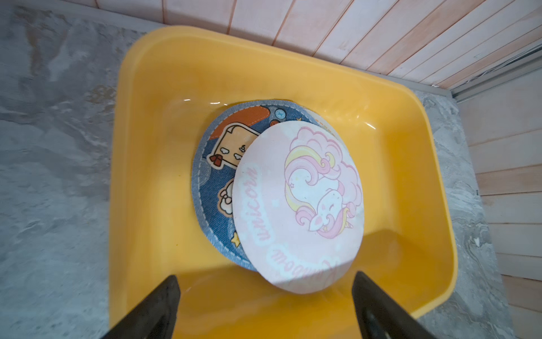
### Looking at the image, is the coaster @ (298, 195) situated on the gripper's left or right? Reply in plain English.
Confirmed: right.

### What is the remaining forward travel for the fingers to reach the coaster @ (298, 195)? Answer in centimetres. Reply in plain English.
11.1 centimeters from the fingertips.

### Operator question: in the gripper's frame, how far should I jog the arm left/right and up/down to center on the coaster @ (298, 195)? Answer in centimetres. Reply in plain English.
Move 3.4 centimeters right and 2.6 centimeters down.

